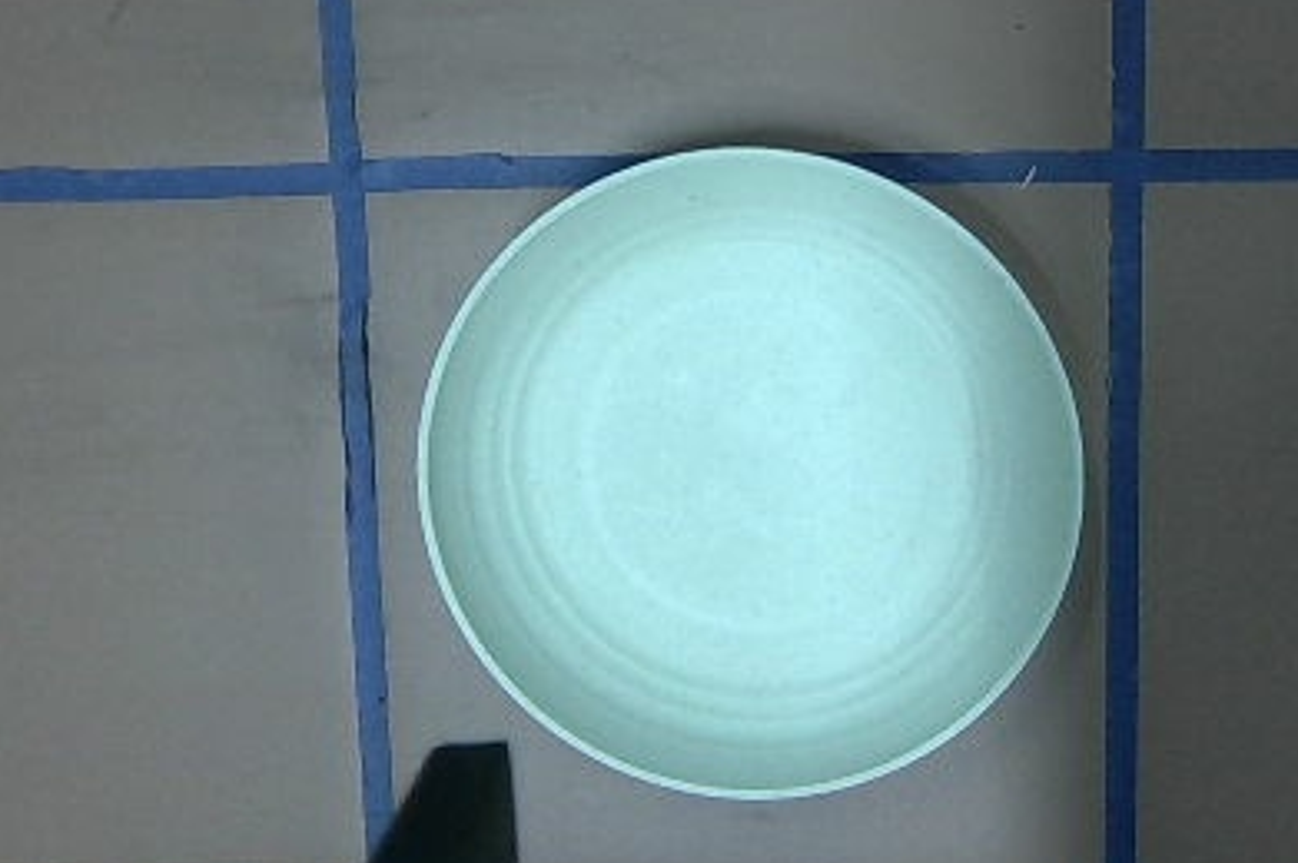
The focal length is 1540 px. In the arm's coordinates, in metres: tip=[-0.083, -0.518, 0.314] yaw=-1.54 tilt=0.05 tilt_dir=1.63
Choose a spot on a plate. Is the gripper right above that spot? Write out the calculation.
Plate: pixel (751, 469)
Going straight down, the gripper lands at: (952, 303)
Offset right in the image: about -0.064 m
Offset up in the image: about -0.053 m
Image right, in the arm's axes = (cos(yaw), sin(yaw)) = (cos(-1.54), sin(-1.54)) = (0.031, -1.000)
Image up, in the arm's axes = (-sin(yaw), cos(yaw)) = (1.000, 0.031)
Move = offset right * image right + offset up * image up = -0.064 * (0.031, -1.000) + (-0.053) * (1.000, 0.031) = (-0.055, 0.062) m
Target = tip + move = (-0.083, -0.518) + (-0.055, 0.062) = (-0.138, -0.456) m
Distance to move = sqrt((-0.055)^2 + 0.062^2) = 0.083 m
Lined up (within 0.02 m)? 0.083 >= 0.02, so no
